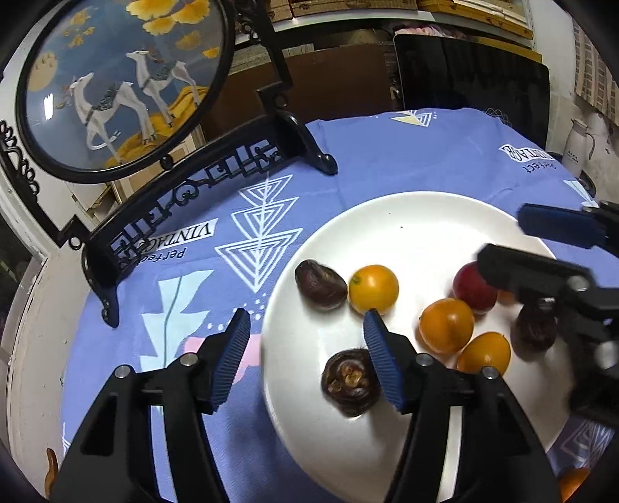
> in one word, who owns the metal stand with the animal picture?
can't tell
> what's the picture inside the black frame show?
it shows two white deer-like animals on a bluish background with yellow and gold shapes around them.
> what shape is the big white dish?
round, like a circle
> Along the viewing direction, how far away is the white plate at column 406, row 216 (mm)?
208 millimetres
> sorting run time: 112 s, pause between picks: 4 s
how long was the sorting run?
112 s
